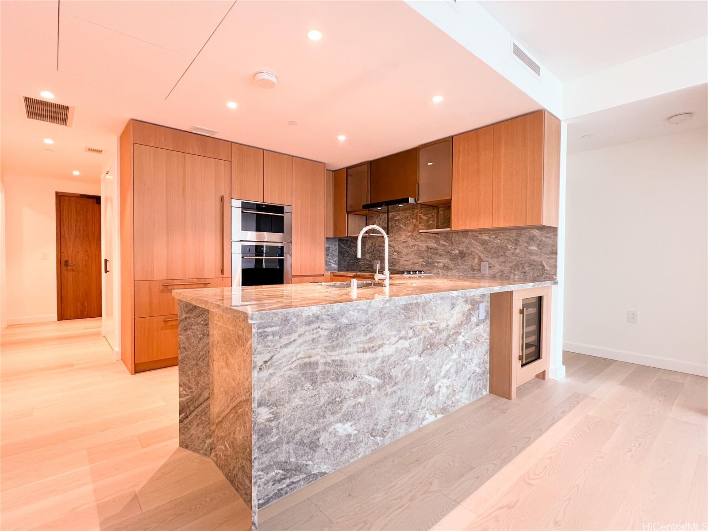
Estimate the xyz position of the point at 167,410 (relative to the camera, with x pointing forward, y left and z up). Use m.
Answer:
(2.40, 1.25, -0.98)

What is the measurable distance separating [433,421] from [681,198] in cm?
313

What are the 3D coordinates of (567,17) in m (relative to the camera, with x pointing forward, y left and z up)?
(2.18, -1.30, 1.52)

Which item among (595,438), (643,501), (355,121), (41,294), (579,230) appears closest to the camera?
(643,501)

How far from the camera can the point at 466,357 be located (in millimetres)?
2465

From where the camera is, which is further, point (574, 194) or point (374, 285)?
point (574, 194)

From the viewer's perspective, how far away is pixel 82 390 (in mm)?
2752

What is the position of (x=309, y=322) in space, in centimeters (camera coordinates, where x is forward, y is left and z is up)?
(155, 19, -25)

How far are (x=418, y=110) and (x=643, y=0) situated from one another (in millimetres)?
1423

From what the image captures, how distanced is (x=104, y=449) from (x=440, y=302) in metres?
2.04

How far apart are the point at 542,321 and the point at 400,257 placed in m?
1.86

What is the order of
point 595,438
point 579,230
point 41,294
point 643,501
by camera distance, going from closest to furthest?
point 643,501 < point 595,438 < point 579,230 < point 41,294

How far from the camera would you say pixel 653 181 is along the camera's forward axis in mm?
3408

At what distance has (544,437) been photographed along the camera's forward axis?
2025 mm

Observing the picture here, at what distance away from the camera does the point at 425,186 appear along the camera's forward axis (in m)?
3.71

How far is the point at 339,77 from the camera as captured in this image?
2322 mm

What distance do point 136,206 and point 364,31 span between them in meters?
2.39

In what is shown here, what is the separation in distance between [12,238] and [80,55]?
4861 mm

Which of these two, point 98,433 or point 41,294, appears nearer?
point 98,433

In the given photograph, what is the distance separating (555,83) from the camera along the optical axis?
9.64ft

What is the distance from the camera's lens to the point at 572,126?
315 centimetres

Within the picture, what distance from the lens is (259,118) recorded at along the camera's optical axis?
303cm
